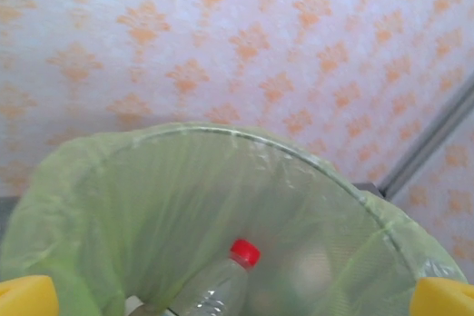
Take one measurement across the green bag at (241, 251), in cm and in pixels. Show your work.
Actual size: about 29.3 cm
Endpoints: (0, 251), (444, 251)
Size in the image = 444 - 0 = 444 px
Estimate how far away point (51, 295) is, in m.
0.093
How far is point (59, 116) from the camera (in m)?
0.465
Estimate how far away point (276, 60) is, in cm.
51.2
